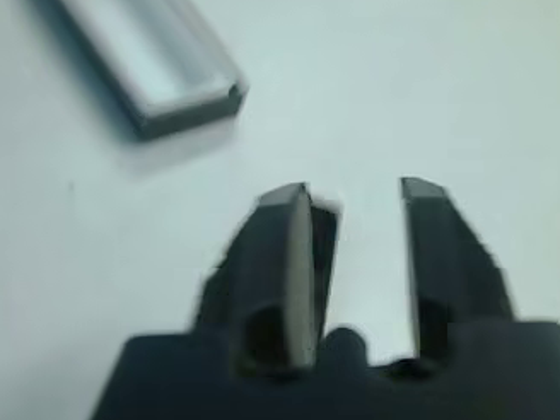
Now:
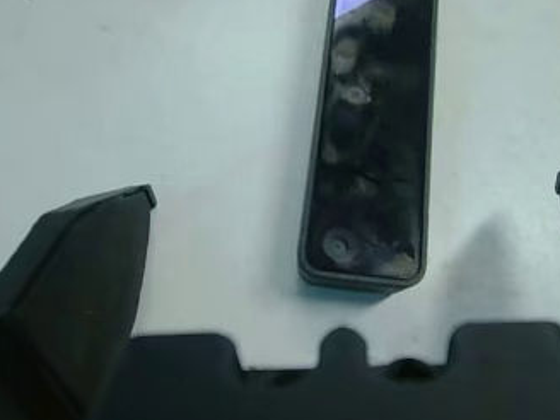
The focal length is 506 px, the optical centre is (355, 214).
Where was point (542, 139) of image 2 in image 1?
[394, 324]
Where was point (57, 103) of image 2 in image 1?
[81, 271]
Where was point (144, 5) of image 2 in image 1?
[149, 207]
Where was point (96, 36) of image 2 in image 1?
[114, 226]
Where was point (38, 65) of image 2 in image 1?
[71, 242]
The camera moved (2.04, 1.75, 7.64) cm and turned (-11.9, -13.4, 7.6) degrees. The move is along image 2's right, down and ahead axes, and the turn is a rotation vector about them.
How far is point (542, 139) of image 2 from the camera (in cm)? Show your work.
Same point in image 1: (394, 324)
Lens distortion: small
Corrected for the turn = (394, 324) rotated by (11.9, 13.4, -7.6) degrees = (523, 205)
Parallax in y = 205 - 139 = 66 px
Pixels from centre = 205 - 214 = -9 px
Depth = (focal length · move down - pixels from centre · move ahead) / parallax = (506 · 1.75 - (-9) · 7.64) / 66 = (885.5 - (-68.76)) / 66 = 954.26 / 66 = 14.5 cm
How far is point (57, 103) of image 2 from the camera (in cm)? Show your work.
Same point in image 1: (81, 271)
Lens distortion: small
Corrected for the turn = (81, 271) rotated by (11.9, 13.4, -7.6) degrees = (223, 190)
Parallax in x = 223 - 57 = 166 px
Pixels from centre = 223 - 355 = -132 px
Depth = (focal length · move right - pixels from centre · move ahead) / parallax = (506 · 2.04 - (-132) · 7.64) / 166 = (1032.24 - (-1008.48)) / 166 = 2040.72 / 166 = 12.3 cm
